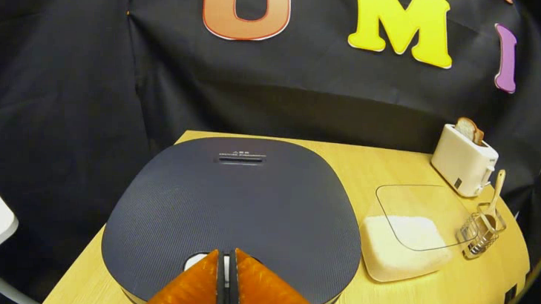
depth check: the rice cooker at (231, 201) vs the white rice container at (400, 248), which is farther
The white rice container
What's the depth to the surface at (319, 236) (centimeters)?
16.0 cm
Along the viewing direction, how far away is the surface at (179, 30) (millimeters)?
594 mm
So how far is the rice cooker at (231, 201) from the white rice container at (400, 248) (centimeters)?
25.9 cm
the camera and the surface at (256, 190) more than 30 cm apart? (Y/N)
N
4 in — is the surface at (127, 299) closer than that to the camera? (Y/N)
N
